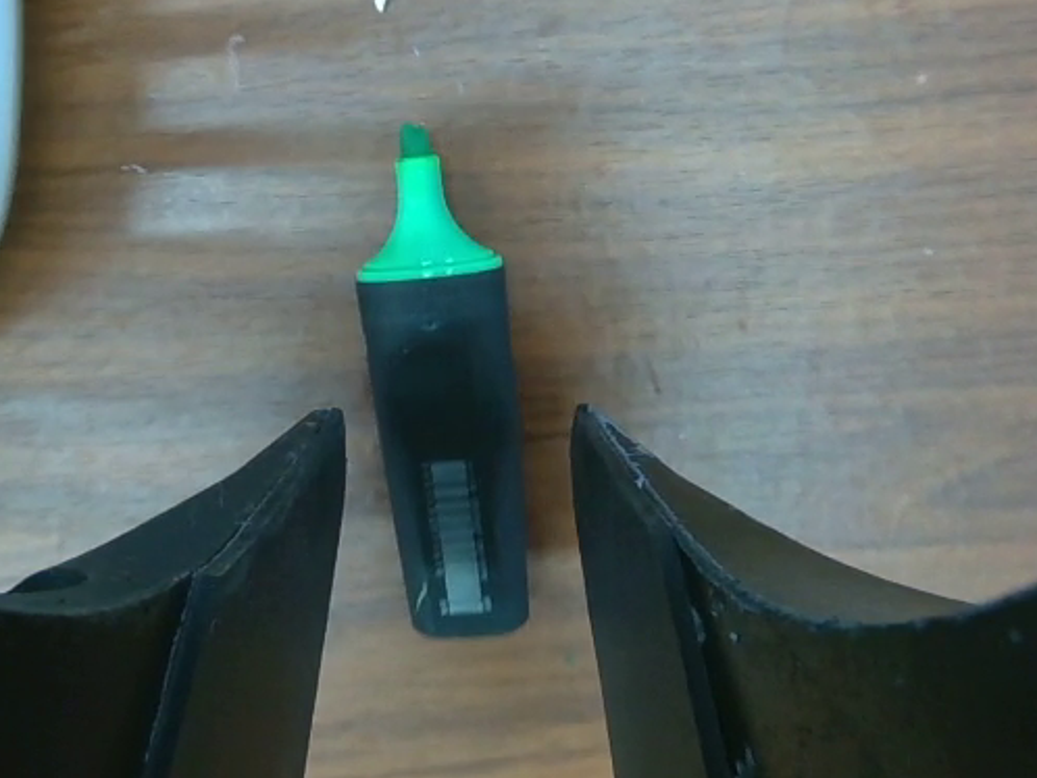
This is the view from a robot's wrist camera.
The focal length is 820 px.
The longest visible dimension of the marker is 9.9 cm.
